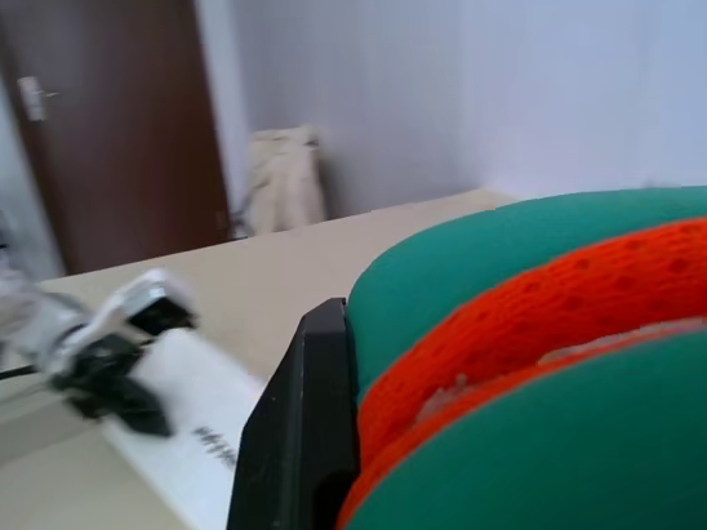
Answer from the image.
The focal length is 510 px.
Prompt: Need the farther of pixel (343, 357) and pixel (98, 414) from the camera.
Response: Pixel (98, 414) is the farther one.

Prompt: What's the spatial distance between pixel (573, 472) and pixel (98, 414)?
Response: The distance is about 38.7 centimeters.

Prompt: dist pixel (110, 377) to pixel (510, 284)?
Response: It comes to 35.3 centimeters.

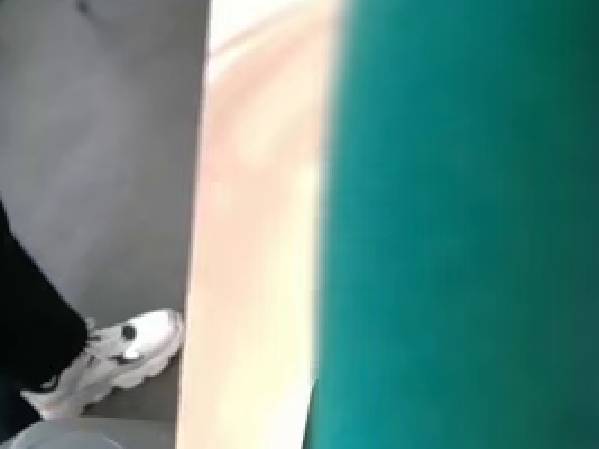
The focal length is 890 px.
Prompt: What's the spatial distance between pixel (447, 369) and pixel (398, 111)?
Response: The distance is about 1.7 centimeters.

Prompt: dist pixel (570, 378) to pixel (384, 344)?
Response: It comes to 1.1 centimeters.

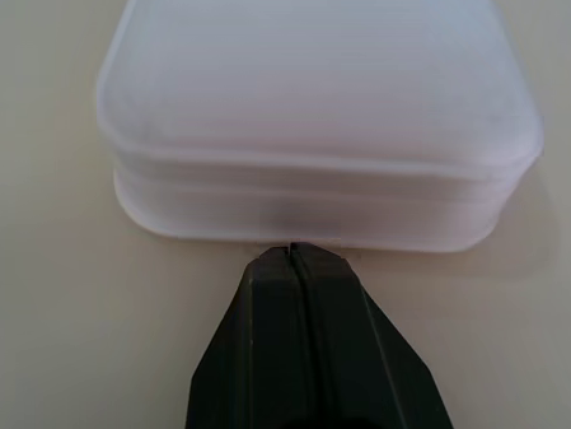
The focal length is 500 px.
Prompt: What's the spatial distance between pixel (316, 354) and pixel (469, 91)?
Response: The distance is about 5.8 centimeters.

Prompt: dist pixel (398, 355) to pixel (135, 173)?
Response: It comes to 5.3 centimeters.

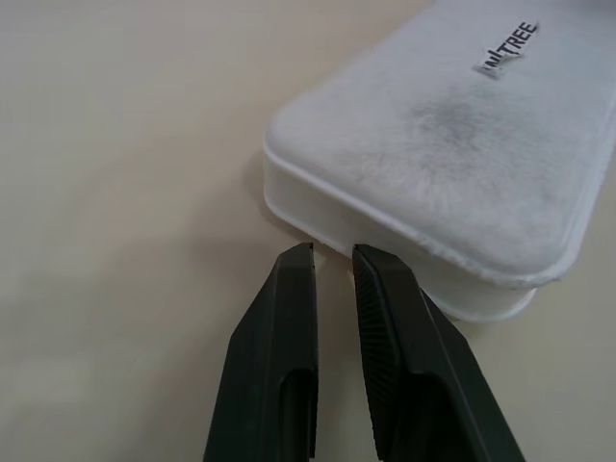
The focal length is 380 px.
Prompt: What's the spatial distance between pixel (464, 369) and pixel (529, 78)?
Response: The distance is about 10.7 centimeters.

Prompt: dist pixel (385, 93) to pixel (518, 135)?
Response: It comes to 3.9 centimeters.

